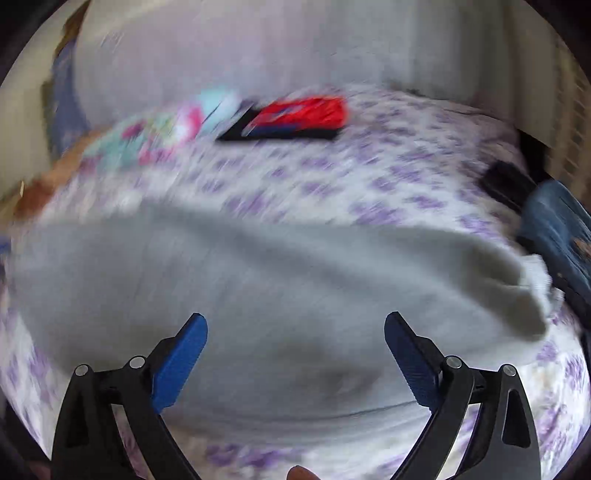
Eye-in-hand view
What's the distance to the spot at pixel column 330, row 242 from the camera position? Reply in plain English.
The distance from the camera to the spot at pixel column 330, row 242 is 20.0cm.
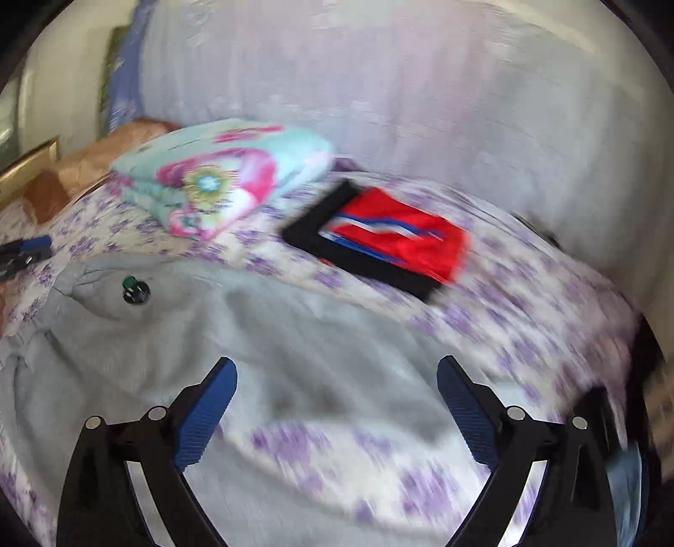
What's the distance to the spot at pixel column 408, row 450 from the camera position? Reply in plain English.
The distance from the camera to the spot at pixel column 408, row 450 is 22.1cm.
